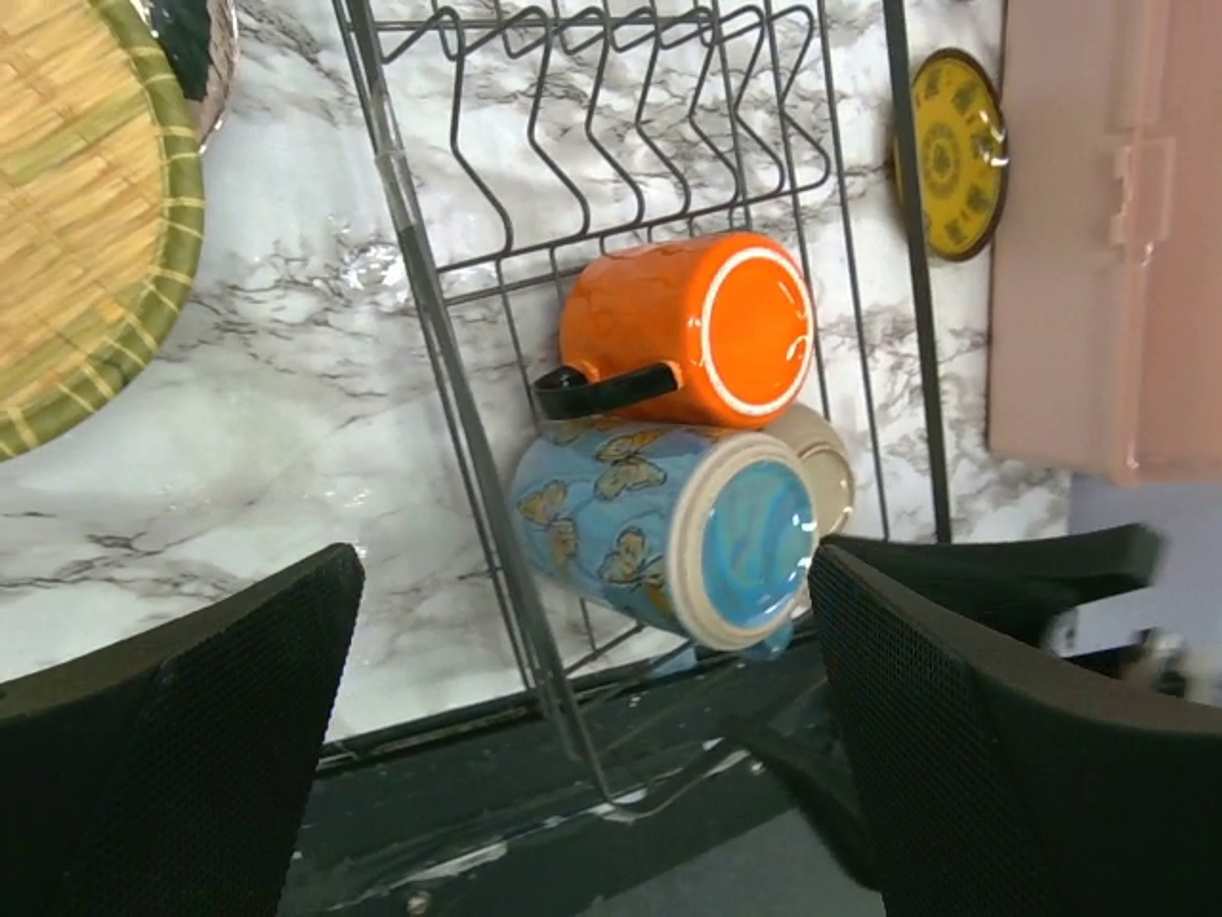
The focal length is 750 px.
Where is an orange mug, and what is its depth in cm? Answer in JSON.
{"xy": [694, 329], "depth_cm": 29.3}
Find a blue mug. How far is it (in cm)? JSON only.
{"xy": [680, 526], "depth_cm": 26.5}
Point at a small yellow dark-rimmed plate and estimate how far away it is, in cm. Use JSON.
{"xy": [957, 109], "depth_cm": 56.7}
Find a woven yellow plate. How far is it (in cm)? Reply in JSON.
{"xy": [100, 148], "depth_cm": 22.3}
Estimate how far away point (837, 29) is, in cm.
48.4
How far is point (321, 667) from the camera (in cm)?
13.1
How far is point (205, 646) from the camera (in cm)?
9.5
